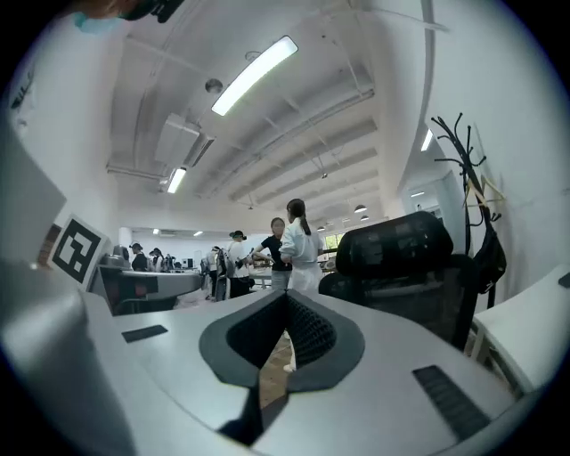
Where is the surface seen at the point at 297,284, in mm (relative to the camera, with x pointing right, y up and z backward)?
(89, -507, -1067)

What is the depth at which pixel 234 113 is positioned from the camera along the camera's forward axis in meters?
1.936

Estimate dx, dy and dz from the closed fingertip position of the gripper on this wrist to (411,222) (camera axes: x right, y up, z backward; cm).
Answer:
(39.9, 5.7, -22.7)

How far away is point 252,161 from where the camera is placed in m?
3.075

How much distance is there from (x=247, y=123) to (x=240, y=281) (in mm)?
2880

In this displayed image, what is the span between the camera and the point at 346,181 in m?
4.812

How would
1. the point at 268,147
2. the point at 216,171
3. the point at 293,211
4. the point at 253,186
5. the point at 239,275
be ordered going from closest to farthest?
the point at 293,211 < the point at 239,275 < the point at 268,147 < the point at 216,171 < the point at 253,186

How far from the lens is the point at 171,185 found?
2.654 m

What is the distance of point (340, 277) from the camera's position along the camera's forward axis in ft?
1.496

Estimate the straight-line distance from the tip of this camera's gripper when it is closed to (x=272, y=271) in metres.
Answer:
1.680

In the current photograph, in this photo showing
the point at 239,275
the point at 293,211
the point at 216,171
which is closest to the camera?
the point at 293,211

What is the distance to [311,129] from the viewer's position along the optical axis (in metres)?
2.687

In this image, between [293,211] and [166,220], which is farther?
[166,220]

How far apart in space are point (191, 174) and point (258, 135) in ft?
7.549

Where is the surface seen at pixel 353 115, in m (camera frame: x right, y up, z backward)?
(1.444, 2.346, -2.294)

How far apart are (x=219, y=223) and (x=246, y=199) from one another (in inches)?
58.00

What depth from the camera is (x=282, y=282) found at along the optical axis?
1563mm

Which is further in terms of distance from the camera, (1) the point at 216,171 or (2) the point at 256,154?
(1) the point at 216,171

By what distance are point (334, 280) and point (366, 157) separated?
14.619 ft

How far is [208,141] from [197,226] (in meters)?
3.551

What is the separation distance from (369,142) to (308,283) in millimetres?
4007

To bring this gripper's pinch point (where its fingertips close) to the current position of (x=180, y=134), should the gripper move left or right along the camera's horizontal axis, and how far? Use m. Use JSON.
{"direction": "left", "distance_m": 1.515}

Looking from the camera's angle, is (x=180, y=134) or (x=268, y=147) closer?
(x=180, y=134)

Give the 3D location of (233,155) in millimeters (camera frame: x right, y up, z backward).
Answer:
(-1316, 1710, -3062)

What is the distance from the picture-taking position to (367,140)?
2969 mm

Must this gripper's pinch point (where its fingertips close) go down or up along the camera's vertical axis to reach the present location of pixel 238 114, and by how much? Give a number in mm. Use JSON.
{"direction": "up", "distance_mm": 2026}

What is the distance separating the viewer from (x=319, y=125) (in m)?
2.569
